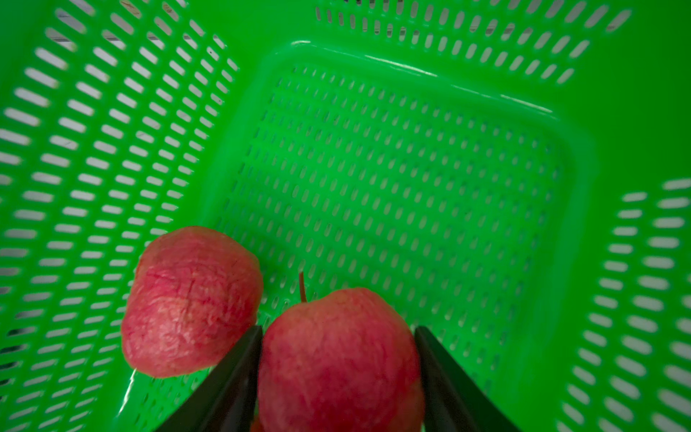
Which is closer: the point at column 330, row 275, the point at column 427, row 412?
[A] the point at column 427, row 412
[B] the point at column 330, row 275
[A]
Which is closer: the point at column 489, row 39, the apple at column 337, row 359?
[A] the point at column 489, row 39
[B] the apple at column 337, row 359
[B]
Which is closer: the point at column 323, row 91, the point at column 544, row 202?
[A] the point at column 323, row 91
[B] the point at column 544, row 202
[B]
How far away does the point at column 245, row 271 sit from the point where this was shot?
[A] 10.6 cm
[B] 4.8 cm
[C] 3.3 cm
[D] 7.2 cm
[A]
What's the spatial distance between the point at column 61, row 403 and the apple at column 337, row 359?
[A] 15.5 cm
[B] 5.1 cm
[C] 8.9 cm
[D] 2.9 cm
[A]
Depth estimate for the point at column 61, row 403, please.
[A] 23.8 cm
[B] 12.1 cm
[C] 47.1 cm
[B]
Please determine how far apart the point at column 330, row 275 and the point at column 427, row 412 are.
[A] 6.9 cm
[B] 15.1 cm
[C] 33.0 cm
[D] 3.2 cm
[A]
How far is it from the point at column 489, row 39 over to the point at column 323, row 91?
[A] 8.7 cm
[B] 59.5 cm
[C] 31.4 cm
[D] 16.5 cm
[A]
